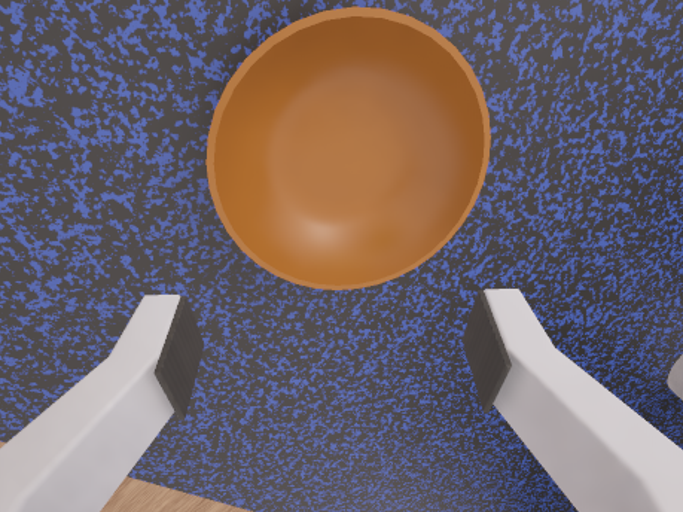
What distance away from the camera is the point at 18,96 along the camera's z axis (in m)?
0.176

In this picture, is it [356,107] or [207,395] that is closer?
[356,107]

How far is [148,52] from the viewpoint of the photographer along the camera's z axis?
0.580ft

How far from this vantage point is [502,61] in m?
0.207

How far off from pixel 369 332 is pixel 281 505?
21.4cm

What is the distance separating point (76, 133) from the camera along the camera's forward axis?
0.187 meters

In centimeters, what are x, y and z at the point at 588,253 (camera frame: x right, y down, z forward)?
(17.1, -0.2, 28.6)

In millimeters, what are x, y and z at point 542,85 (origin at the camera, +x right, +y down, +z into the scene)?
(105, -89, 217)

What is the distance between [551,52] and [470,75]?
0.224 feet

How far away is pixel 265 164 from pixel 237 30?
5.8 centimetres

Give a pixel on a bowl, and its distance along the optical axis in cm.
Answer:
(348, 148), 21.1 cm

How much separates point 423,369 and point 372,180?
166mm

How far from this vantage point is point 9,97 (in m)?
0.176

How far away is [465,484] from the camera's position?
424 mm

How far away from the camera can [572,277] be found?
29.6 centimetres

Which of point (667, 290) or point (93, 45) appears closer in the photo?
point (93, 45)

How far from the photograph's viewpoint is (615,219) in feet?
0.901
